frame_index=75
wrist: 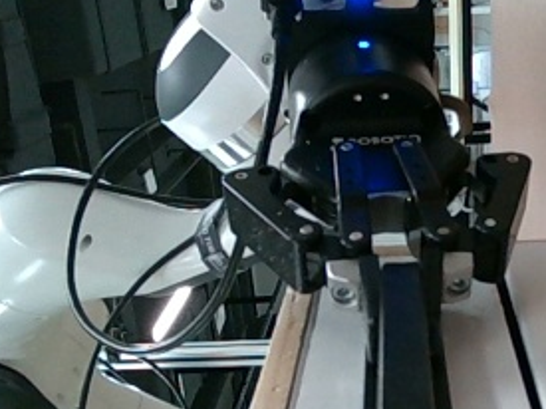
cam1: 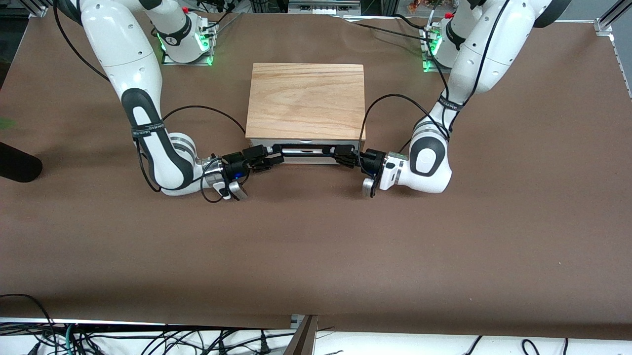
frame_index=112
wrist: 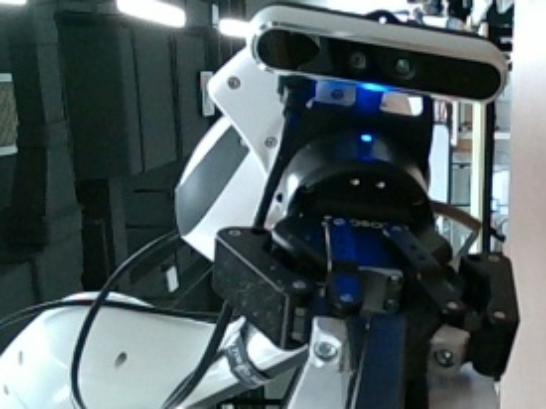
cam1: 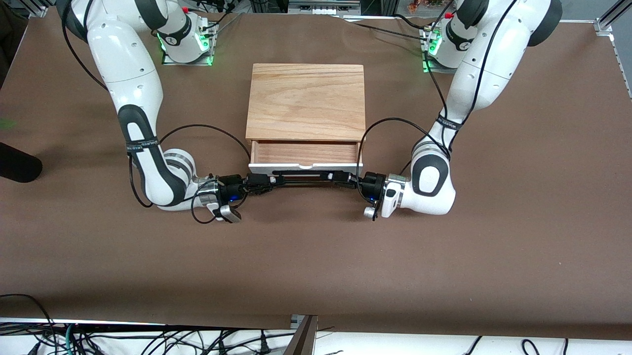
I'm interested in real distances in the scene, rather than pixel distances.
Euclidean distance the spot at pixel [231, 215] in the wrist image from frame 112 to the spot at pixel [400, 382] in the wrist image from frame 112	23 cm
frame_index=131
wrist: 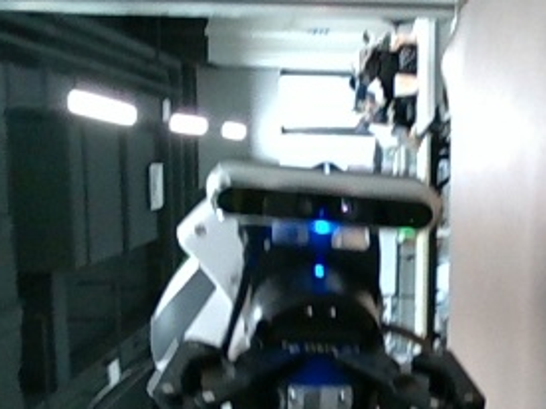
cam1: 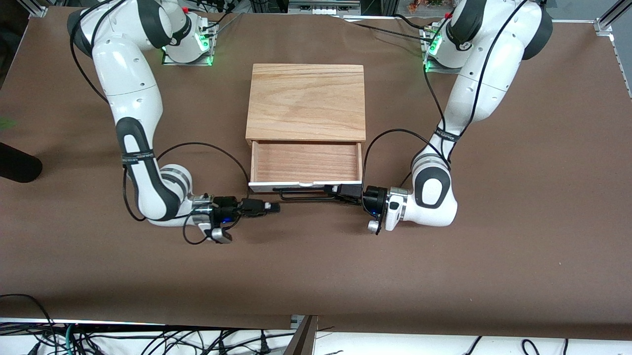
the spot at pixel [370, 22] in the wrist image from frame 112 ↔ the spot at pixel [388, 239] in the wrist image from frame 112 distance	8 cm
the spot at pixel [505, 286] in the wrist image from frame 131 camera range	76 cm
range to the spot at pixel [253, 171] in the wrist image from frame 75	32 cm
